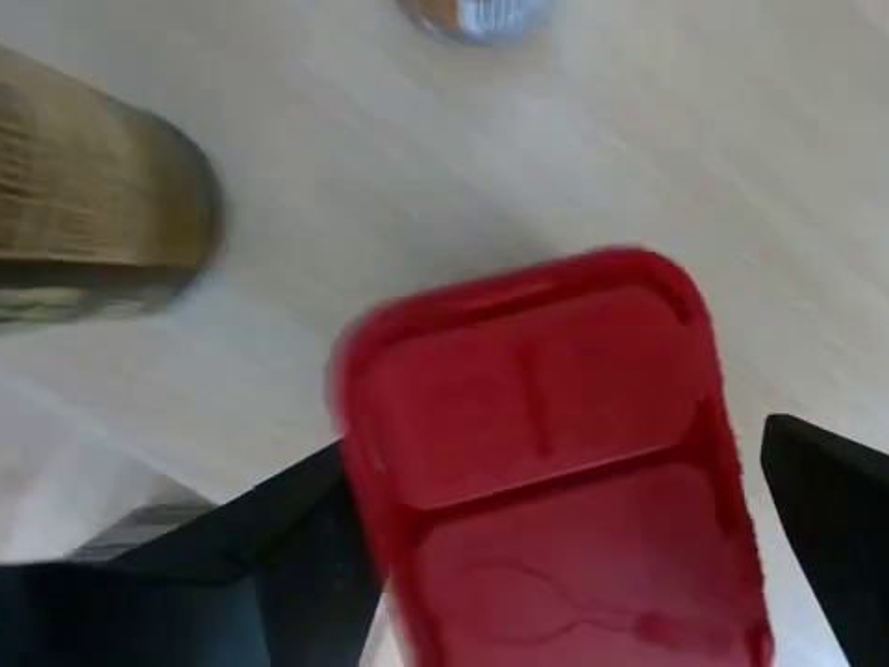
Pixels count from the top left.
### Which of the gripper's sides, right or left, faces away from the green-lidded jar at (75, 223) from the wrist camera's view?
right

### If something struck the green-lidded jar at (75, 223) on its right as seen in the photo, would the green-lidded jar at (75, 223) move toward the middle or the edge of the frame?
the edge

